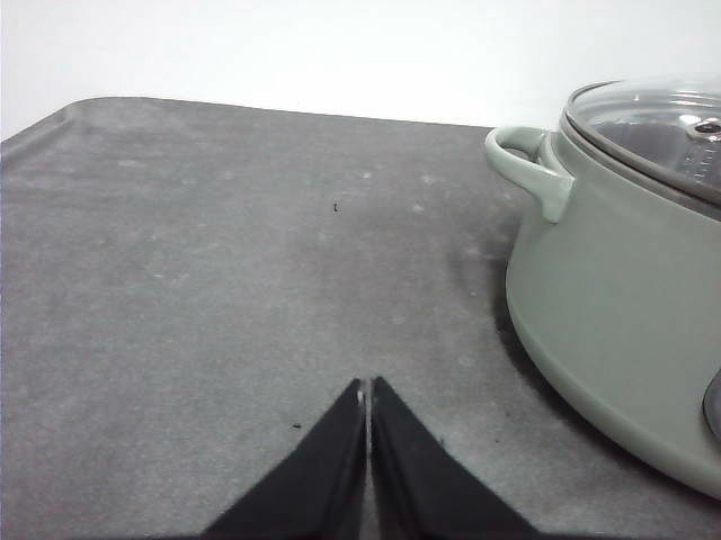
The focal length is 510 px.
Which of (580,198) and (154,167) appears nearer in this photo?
(580,198)

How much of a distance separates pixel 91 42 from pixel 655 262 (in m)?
0.71

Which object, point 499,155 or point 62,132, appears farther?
point 62,132

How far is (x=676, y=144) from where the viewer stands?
0.35 metres

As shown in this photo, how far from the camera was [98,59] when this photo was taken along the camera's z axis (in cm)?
66.2

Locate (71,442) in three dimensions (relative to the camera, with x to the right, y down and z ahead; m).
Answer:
(-0.142, 0.081, 0.241)

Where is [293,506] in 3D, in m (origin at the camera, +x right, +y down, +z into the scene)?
(-0.012, 0.035, 0.076)

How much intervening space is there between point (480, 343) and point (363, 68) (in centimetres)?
48.2

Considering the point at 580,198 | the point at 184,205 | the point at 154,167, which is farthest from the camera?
the point at 154,167

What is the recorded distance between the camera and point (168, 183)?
1.579 ft

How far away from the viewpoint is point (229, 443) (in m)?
0.25

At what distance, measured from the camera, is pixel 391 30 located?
65.7cm

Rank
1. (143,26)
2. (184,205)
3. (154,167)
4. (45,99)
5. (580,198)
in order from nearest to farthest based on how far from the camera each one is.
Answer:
(580,198), (184,205), (154,167), (143,26), (45,99)

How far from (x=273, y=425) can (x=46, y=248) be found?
9.39 inches

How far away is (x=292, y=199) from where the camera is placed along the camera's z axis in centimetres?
47.9

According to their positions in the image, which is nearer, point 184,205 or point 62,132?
point 184,205

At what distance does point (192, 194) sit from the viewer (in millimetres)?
469

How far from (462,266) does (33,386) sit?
0.29 meters

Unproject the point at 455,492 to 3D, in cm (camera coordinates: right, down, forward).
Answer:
(1.2, 3.4, 7.9)

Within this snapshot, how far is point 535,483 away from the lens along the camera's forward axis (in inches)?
9.57

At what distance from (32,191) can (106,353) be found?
24.1 centimetres

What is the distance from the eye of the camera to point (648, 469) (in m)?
0.26

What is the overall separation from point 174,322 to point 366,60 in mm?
486
